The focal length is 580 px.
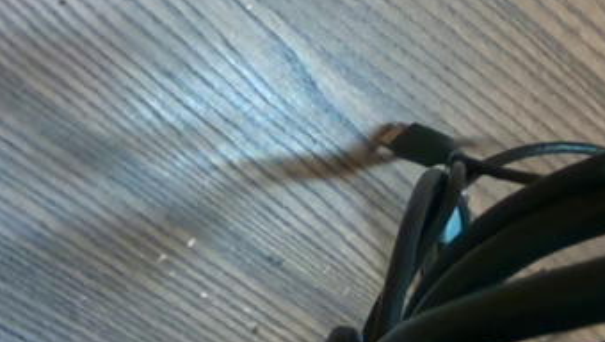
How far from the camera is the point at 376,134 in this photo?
0.235 m

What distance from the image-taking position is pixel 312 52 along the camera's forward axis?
225 millimetres

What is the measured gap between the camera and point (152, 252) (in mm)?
211

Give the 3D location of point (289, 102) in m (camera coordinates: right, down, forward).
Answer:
(-0.004, -0.026, 0.223)

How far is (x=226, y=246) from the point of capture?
0.219m

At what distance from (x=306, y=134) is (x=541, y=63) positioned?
123 millimetres

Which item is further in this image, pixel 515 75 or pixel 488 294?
pixel 515 75

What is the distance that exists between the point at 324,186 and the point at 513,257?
14.9cm

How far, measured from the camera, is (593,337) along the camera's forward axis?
11.00 inches

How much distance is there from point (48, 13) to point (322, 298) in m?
0.138

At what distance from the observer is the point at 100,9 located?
202mm

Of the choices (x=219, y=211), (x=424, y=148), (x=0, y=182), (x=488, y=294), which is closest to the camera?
(x=488, y=294)

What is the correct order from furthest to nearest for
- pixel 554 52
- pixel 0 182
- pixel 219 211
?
1. pixel 554 52
2. pixel 219 211
3. pixel 0 182

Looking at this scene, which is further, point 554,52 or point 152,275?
point 554,52

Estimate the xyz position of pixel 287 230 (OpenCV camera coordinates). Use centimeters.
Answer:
(-0.5, 2.3, 22.5)

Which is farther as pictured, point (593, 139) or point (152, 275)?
point (593, 139)

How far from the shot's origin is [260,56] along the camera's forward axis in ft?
0.718

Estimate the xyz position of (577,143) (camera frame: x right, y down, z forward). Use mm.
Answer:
(136, -14, 270)

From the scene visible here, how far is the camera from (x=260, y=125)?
0.722 ft

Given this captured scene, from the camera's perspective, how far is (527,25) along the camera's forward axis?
25.8cm

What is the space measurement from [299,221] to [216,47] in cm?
7.2

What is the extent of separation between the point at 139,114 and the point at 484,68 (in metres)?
0.145

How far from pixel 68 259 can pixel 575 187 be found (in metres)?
0.171
